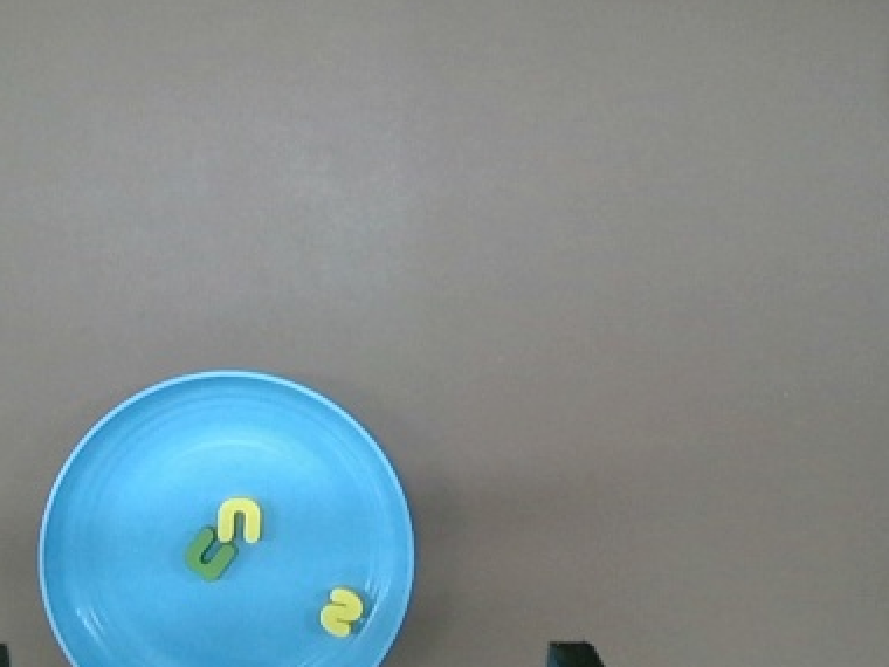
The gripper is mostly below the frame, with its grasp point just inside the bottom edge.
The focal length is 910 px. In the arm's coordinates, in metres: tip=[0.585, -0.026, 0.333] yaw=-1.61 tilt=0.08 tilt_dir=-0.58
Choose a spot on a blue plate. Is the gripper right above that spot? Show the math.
Blue plate: at (225, 658)
Spot straight below the gripper: (297, 421)
Gap right in the picture ≈ -0.042 m
Gap up in the picture ≈ -0.130 m
Picture right, in the arm's axes = (cos(yaw), sin(yaw)) = (cos(-1.61), sin(-1.61)) = (-0.039, -0.999)
Picture up, in the arm's axes = (-sin(yaw), cos(yaw)) = (0.999, -0.039)
Move = gap right * picture right + gap up * picture up = -0.042 * (-0.039, -0.999) + (-0.130) * (0.999, -0.039) = (-0.128, 0.047) m
Target = tip + move = (0.585, -0.026) + (-0.128, 0.047) = (0.457, 0.021) m
Distance to move = sqrt((-0.128)^2 + 0.047^2) = 0.136 m
Lined up (within 0.02 m)? 0.136 >= 0.02, so no
